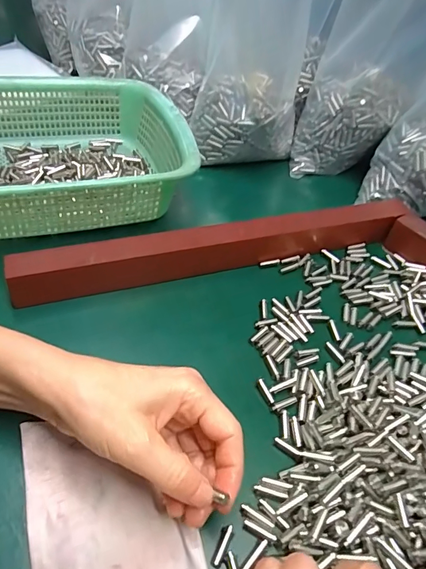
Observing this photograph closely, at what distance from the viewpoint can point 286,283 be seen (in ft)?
1.279

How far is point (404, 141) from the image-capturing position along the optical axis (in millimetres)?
450

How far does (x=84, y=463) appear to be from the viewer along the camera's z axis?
254 millimetres

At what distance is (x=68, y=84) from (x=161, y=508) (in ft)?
1.498

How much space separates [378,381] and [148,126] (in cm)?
37.9

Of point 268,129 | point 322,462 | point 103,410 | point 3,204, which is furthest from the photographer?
point 268,129

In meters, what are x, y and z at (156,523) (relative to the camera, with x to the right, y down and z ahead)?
(-0.033, 0.138, 0.236)

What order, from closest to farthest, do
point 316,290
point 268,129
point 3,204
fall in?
1. point 3,204
2. point 316,290
3. point 268,129

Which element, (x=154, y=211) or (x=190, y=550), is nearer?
(x=190, y=550)

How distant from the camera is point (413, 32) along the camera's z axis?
0.412 metres

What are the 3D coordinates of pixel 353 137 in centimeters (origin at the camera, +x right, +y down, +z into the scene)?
(16.9, -17.9, 49.4)

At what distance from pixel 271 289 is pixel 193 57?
1.177 feet

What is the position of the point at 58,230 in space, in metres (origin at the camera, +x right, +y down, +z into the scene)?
(-0.150, -0.053, 0.380)

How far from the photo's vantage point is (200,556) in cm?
22.6

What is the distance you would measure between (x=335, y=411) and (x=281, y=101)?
360 mm

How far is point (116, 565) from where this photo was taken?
0.219m

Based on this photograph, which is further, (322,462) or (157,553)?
(322,462)

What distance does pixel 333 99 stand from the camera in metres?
0.490

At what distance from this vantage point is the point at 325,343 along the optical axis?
1.125 ft

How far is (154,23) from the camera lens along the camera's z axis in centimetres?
53.8

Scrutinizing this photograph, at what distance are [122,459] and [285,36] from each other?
1.625ft

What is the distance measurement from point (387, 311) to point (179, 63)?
16.46 inches
